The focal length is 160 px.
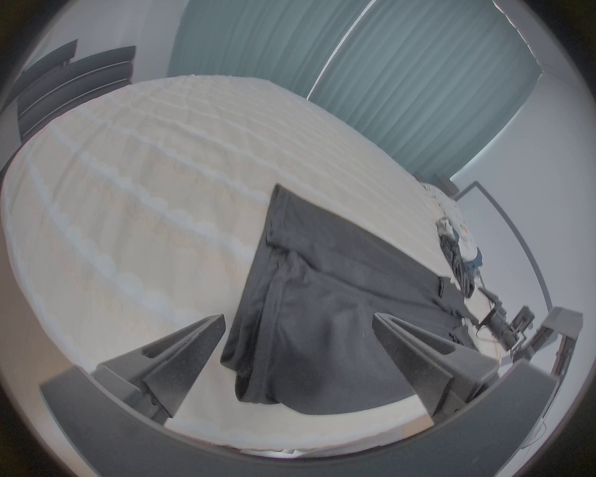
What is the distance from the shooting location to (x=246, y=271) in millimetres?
139

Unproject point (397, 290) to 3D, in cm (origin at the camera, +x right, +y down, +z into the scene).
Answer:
(14.8, 7.6, 20.9)

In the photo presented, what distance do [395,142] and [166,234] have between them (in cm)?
181.7

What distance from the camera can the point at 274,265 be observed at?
15.1 cm

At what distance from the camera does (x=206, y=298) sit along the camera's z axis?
111 mm

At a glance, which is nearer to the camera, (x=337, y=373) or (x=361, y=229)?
(x=337, y=373)

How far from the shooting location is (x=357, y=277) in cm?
18.3

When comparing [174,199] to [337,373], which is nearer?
[337,373]

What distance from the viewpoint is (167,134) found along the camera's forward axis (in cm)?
17.6

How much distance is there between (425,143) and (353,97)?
0.83m

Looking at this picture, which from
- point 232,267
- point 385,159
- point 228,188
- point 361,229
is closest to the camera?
point 232,267

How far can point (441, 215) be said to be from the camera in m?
0.85

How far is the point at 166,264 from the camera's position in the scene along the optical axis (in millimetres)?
107

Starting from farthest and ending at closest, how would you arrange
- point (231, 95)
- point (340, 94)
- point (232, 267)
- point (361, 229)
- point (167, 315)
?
point (340, 94)
point (231, 95)
point (361, 229)
point (232, 267)
point (167, 315)

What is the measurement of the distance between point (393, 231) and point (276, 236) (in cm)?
28.9

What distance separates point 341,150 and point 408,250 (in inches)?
14.49

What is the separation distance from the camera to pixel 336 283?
166mm

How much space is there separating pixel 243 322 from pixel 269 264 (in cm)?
5.7

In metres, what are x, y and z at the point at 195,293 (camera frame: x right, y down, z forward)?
(-0.079, 0.043, 0.108)

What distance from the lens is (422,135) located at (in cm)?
112.9

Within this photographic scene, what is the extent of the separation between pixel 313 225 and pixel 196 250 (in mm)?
132

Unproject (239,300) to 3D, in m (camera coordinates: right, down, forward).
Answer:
(-0.047, 0.050, 0.122)

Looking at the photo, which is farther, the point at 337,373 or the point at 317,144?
the point at 317,144
